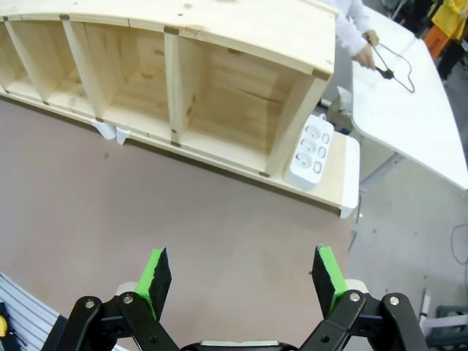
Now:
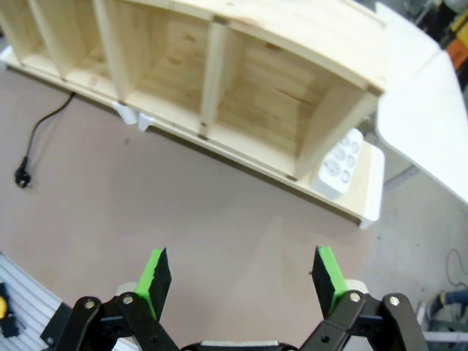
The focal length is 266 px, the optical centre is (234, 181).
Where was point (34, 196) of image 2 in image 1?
[24, 213]
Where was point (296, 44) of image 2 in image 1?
[240, 43]
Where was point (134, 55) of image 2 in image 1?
[106, 73]
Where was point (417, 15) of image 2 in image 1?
[395, 8]
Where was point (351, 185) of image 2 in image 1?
[324, 175]
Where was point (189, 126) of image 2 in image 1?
[161, 135]
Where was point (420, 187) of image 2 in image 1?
[411, 177]
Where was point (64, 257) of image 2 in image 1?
[56, 268]
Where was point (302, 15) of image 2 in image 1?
[247, 16]
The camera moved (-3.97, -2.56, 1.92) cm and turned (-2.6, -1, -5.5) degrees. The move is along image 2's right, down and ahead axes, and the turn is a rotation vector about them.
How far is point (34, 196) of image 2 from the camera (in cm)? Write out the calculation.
Same point in image 1: (24, 213)
Lens distortion: too large to triangulate
Estimated depth ≈ 45.3 cm
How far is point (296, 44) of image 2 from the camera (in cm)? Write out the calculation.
Same point in image 1: (240, 43)
Lens distortion: too large to triangulate
Estimated depth ≈ 25.8 cm
